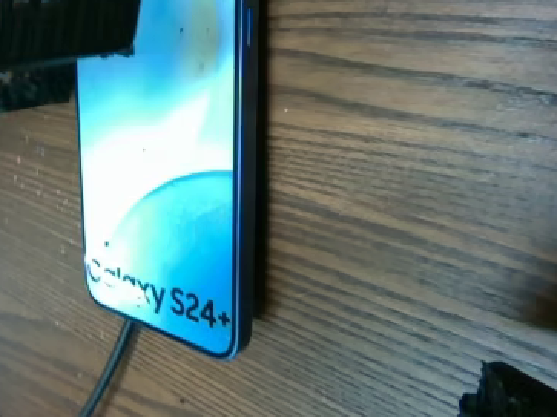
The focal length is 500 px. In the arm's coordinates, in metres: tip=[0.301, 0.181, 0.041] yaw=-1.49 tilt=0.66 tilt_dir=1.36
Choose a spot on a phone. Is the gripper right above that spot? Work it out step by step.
Phone: pixel (168, 98)
Spot straight below the gripper: (353, 293)
Error right in the image ~ -0.057 m
Error up in the image ~ 0.051 m
Image right, in the arm's axes = (cos(yaw), sin(yaw)) = (cos(-1.49), sin(-1.49)) = (0.081, -0.997)
Image up, in the arm's axes = (-sin(yaw), cos(yaw)) = (0.997, 0.081)
Move = error right * image right + error up * image up = -0.057 * (0.081, -0.997) + 0.051 * (0.997, 0.081) = (0.046, 0.061) m
Target = tip + move = (0.301, 0.181) + (0.046, 0.061) = (0.347, 0.242) m
Distance to move = sqrt(0.046**2 + 0.061**2) = 0.076 m
Lined up (within 0.02 m)? 0.076 >= 0.02, so no
